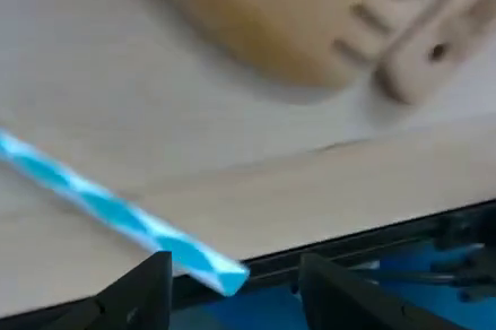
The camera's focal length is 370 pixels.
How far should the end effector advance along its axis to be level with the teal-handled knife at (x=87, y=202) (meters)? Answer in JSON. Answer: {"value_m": 0.031}
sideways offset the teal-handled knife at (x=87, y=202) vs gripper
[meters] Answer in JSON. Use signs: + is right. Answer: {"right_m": -0.052}
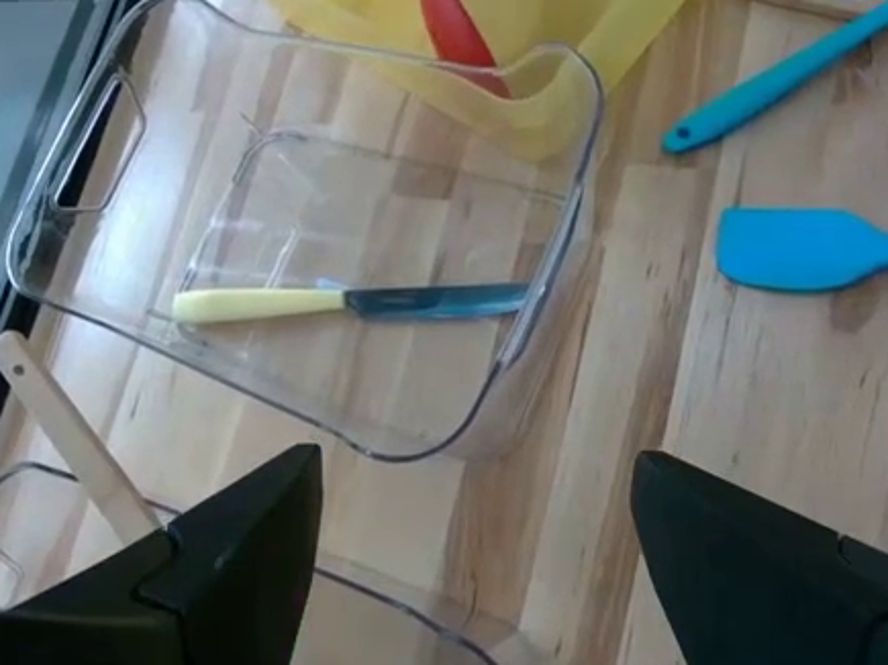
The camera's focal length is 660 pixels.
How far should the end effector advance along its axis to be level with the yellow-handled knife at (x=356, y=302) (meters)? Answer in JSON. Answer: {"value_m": 0.258}
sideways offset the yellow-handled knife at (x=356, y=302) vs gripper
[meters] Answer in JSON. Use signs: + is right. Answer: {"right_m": -0.043}
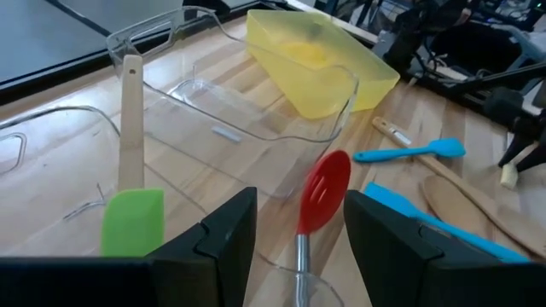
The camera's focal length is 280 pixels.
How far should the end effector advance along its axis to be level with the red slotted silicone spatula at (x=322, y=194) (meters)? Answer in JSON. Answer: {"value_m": 0.183}
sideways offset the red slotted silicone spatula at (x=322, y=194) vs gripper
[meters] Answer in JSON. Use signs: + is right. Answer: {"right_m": 0.043}
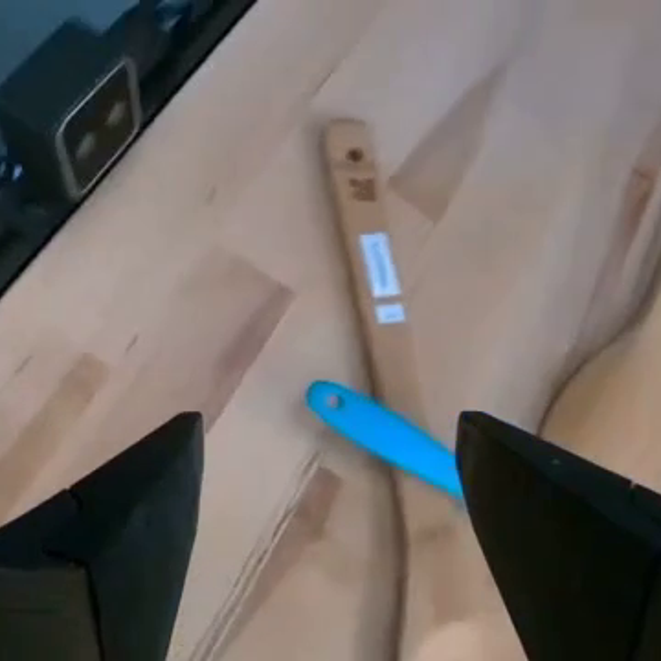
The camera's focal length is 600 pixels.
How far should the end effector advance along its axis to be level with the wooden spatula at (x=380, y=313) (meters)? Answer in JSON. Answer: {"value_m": 0.141}
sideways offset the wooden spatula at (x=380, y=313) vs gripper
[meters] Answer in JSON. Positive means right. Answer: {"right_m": 0.030}
